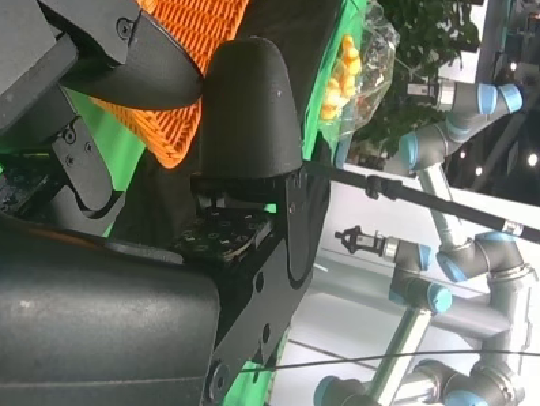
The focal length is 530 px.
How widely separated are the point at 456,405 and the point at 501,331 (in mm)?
269

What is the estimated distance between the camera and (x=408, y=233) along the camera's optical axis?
198.1cm

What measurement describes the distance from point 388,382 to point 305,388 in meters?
0.56

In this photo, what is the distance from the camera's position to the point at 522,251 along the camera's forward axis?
6.574 ft

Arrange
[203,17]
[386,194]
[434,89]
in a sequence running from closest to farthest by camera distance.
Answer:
[203,17] < [386,194] < [434,89]

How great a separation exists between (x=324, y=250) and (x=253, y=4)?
2.638 feet

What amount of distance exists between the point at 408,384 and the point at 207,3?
55.62 inches

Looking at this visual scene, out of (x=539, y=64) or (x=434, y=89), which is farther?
(x=539, y=64)

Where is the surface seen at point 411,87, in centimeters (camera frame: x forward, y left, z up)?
(131.9, -35.0, 28.7)

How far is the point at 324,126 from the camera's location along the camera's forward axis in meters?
1.23

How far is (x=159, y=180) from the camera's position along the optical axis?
95.0 cm

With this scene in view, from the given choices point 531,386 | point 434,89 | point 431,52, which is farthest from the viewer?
point 431,52

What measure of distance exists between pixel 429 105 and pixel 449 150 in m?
0.36

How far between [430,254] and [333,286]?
340mm

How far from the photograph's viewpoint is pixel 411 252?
5.108ft

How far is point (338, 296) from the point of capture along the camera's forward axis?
1.77 metres

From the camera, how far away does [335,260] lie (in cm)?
170.0

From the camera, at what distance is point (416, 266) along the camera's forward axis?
1.55 metres

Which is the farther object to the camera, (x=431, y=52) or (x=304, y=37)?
(x=431, y=52)

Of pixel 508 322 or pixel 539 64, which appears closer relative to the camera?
pixel 508 322

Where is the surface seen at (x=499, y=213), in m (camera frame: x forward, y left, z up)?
(2.057, -0.861, -0.034)

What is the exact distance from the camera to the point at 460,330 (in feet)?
5.66

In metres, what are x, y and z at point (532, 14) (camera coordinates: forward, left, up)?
(4.945, -2.446, 1.762)
